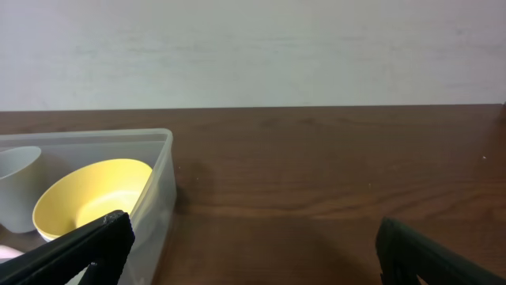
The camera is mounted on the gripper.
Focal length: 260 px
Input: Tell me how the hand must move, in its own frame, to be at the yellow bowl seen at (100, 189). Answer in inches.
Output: You'd move 7.4 inches left, 4.5 inches down and 7.5 inches forward.
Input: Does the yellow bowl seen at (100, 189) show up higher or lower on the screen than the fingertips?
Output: The yellow bowl seen at (100, 189) is higher in the photo.
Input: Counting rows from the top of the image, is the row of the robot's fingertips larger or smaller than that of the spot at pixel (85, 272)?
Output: The row number is smaller for the robot's fingertips.
